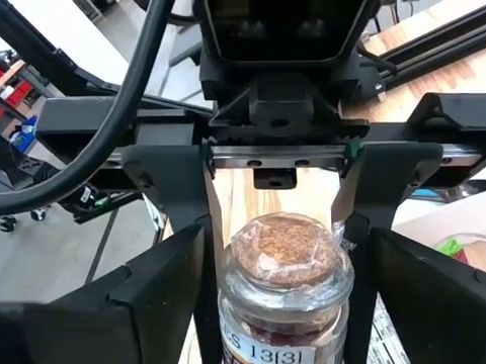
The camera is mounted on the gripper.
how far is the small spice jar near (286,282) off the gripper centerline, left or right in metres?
left 0.004

